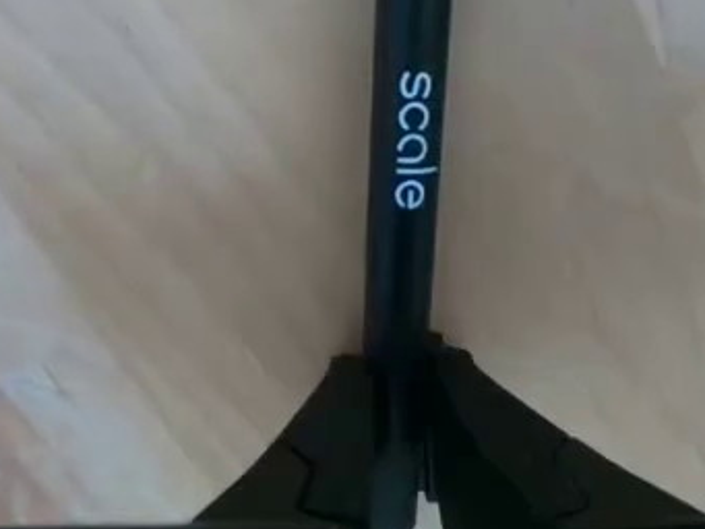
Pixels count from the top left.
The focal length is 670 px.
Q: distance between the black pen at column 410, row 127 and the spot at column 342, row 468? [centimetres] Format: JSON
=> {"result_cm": 3.7}
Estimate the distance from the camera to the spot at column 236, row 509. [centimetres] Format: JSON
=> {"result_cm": 5.8}
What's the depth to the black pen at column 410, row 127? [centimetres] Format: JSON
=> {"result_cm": 7.5}
